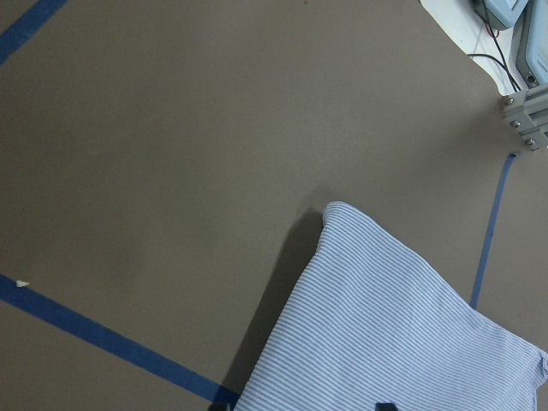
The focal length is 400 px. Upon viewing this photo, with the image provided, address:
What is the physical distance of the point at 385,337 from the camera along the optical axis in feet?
0.98

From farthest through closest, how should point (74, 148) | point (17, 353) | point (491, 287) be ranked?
point (491, 287)
point (74, 148)
point (17, 353)

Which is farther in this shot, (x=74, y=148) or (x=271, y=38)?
(x=271, y=38)

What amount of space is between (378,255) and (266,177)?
0.356 feet

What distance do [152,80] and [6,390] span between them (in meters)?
0.18

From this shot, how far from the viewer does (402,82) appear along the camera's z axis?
1.203ft

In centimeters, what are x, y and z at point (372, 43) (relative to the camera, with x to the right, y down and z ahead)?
(8.7, -14.6, 35.4)

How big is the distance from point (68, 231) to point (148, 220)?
4.2 cm

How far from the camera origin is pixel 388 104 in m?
0.35

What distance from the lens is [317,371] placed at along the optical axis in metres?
0.26

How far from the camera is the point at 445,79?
401 millimetres

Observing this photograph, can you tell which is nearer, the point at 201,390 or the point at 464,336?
the point at 201,390

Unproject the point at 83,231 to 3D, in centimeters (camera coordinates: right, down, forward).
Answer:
(-10.1, 1.3, 21.0)

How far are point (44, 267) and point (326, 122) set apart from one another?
21.5 centimetres

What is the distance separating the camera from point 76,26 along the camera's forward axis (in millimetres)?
226

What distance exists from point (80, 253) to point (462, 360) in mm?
311

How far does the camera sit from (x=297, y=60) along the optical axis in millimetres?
307

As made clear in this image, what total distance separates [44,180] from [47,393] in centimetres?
10.5

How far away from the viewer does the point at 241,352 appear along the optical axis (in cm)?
24.3

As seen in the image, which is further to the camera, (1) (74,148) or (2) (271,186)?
(2) (271,186)

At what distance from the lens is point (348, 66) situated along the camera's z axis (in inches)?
13.16

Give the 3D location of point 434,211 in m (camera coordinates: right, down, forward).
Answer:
(0.144, 0.003, 0.358)

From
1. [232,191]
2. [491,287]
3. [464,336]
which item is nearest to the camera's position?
[232,191]
